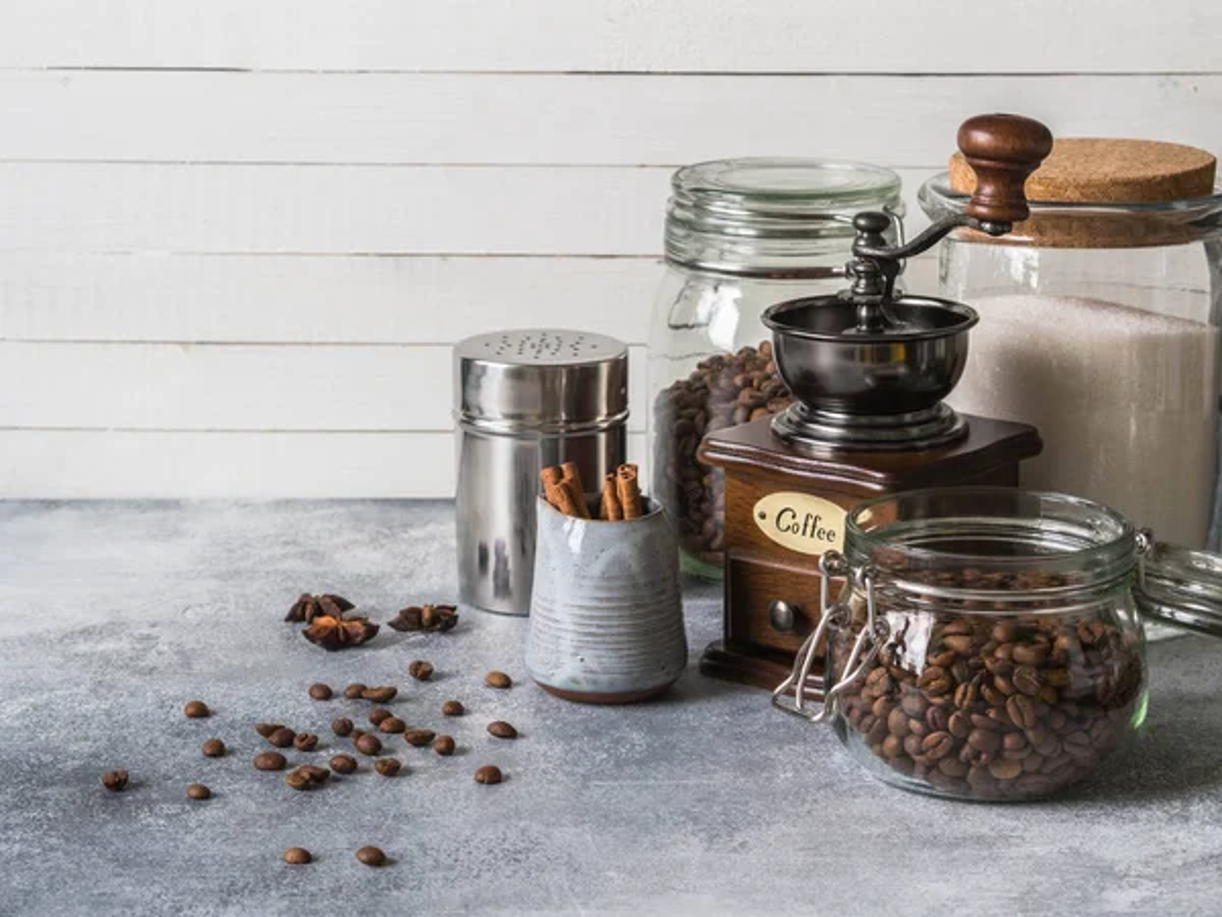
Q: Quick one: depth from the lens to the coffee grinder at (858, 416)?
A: 42.0 inches.
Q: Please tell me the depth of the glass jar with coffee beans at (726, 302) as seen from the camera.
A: 47.3 inches.
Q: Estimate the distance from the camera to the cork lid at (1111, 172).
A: 43.3 inches.
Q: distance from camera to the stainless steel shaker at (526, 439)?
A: 46.0 inches.
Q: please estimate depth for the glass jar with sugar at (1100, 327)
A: 43.7 inches.
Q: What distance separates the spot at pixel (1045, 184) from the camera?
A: 43.0 inches.
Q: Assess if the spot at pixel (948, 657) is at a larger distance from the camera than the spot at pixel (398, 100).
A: No.
